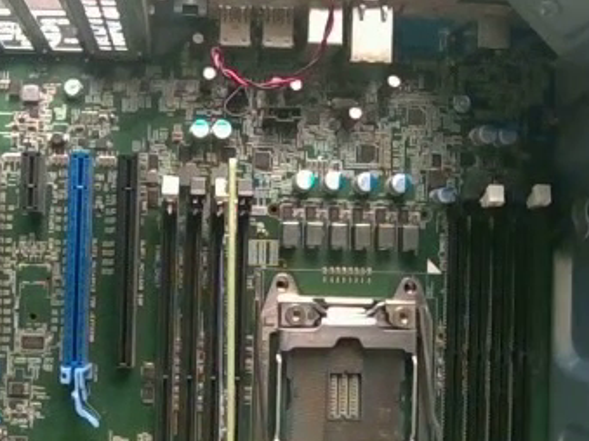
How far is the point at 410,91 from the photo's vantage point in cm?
31.5

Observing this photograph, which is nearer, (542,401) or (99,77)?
(99,77)

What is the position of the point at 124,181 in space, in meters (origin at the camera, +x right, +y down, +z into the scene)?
(-0.073, -0.017, 0.286)

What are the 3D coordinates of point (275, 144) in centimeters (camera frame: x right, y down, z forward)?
(-0.9, -3.3, 30.3)

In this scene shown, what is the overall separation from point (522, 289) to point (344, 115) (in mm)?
109

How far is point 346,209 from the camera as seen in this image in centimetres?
30.6

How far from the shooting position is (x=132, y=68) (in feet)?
0.97

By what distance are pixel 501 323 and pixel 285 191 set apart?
110 mm

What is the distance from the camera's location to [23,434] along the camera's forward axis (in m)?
0.28

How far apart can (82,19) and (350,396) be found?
18.9cm

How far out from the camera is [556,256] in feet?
1.05

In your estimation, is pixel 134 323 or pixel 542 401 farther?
pixel 542 401

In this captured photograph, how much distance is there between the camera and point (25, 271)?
28.1 centimetres

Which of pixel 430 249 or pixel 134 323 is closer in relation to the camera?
pixel 134 323

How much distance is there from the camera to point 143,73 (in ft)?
0.97

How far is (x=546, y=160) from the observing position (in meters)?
0.32

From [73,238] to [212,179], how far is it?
0.209 feet
